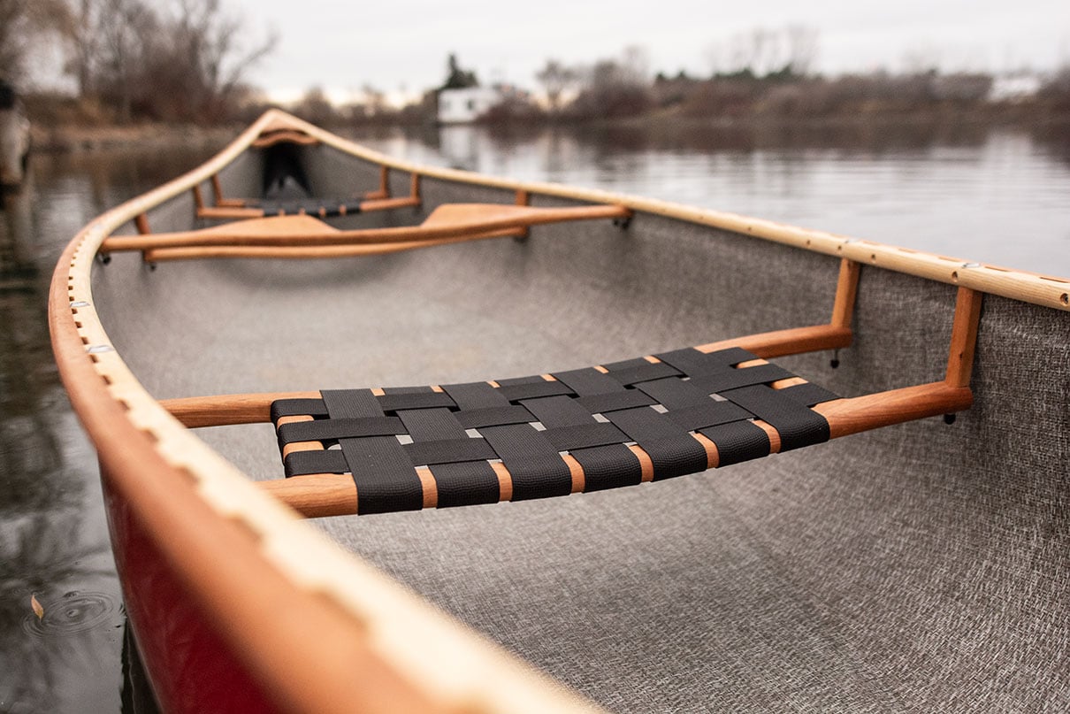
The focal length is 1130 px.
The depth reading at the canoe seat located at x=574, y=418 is 1016mm.
